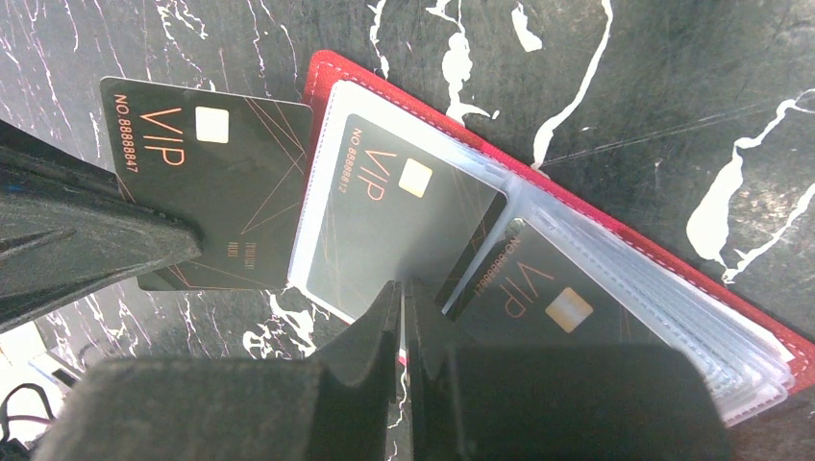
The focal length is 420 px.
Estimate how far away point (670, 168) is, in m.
0.100
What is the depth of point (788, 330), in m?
0.101
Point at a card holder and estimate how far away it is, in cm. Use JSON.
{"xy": [748, 354], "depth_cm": 9.5}
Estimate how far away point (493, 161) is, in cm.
11.6
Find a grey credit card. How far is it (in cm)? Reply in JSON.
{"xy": [411, 210], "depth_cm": 12.8}
